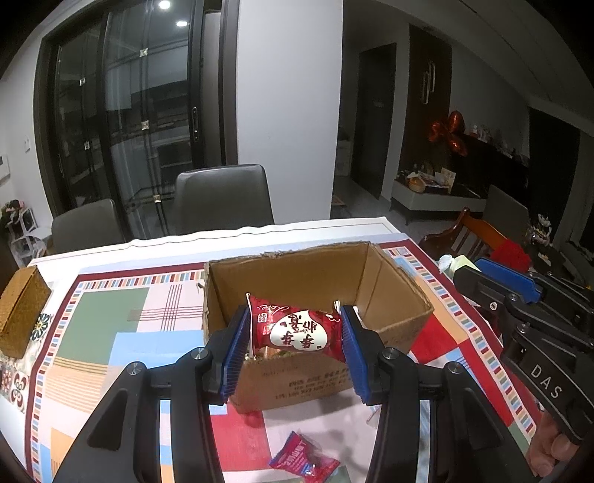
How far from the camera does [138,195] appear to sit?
1.287m

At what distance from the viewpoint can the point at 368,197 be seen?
285.8 cm

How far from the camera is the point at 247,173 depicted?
2.748 feet

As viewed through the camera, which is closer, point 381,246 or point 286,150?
point 381,246

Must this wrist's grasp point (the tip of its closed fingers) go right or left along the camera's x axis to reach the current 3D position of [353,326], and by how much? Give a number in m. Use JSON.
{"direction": "right", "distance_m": 0.027}

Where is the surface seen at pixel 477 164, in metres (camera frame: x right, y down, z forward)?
(2.468, -1.191, 2.154)

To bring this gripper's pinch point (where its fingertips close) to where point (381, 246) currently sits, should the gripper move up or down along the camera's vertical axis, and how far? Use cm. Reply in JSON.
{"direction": "up", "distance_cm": 5.1}

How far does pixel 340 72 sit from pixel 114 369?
61.52 inches

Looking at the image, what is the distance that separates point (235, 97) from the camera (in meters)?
1.007

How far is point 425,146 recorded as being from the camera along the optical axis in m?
2.103

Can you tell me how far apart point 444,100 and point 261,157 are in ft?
7.625

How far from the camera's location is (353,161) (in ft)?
11.085

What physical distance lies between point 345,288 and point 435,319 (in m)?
0.213

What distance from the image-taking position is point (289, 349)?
10.6cm

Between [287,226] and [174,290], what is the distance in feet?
1.181

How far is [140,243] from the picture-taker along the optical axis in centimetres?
57.1

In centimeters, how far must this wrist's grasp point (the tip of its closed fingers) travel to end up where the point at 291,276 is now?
18.5

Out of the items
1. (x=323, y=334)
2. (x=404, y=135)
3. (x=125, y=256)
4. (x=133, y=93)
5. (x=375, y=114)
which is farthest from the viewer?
(x=375, y=114)

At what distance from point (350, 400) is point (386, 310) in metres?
0.141

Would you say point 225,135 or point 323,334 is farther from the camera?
point 225,135

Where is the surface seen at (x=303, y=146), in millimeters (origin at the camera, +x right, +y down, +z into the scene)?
(52, -627, 1248)

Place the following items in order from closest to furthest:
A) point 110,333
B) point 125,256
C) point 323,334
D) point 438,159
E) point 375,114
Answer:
1. point 323,334
2. point 110,333
3. point 125,256
4. point 438,159
5. point 375,114

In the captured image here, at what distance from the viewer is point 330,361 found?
0.195 m

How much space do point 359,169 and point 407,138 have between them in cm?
120.1

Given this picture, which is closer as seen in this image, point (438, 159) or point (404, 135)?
point (404, 135)

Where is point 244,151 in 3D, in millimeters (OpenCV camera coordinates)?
(-282, -575, 1193)

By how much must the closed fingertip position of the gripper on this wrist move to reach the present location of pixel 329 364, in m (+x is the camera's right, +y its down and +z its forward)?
(0.033, 0.071, 0.067)
